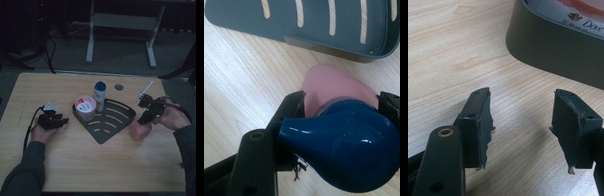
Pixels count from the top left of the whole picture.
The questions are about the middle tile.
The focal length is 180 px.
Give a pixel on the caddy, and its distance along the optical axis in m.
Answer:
[314,24], 0.220 m

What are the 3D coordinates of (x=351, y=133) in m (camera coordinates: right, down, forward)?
(0.020, 0.014, 0.070)

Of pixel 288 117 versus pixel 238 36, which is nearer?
pixel 288 117

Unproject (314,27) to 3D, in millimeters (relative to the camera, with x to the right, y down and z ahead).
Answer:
(16, -88, 220)

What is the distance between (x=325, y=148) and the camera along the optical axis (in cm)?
7.1

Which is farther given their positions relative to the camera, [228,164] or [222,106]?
[222,106]

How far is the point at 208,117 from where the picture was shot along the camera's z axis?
234mm

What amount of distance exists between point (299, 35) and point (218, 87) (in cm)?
11.9

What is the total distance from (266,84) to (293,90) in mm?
34

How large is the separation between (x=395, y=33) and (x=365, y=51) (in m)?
0.041

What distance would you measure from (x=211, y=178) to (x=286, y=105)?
45 mm

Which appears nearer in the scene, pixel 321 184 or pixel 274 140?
pixel 274 140

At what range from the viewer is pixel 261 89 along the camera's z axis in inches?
9.01

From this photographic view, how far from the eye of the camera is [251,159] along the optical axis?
0.199 ft

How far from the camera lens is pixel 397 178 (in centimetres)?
23.4

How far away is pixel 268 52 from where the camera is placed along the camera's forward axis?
8.87 inches

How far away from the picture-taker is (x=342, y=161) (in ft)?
0.233

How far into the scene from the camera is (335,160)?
0.071 metres
